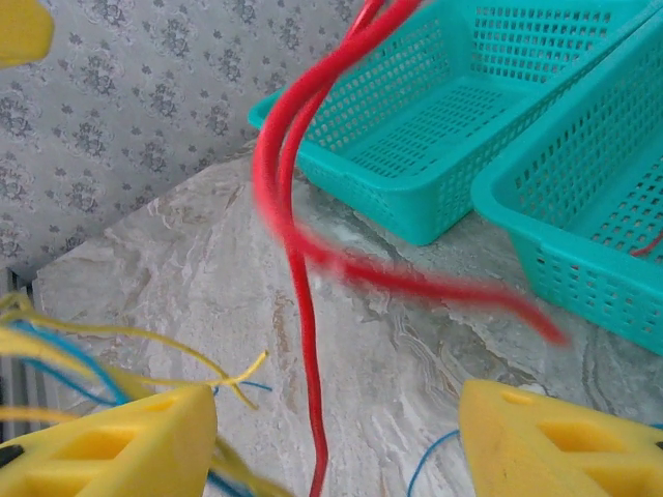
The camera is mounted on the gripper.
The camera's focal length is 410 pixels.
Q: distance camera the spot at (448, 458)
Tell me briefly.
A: About 25.0 centimeters.
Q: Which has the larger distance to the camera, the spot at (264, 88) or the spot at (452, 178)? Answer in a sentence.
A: The spot at (264, 88) is further.
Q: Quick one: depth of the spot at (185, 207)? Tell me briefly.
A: Maybe 54.5 centimeters.
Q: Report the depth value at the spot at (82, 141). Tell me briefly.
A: 55.4 centimeters from the camera.
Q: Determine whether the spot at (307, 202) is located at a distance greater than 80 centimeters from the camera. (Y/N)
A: N
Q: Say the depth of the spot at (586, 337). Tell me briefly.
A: Close to 27.8 centimeters.
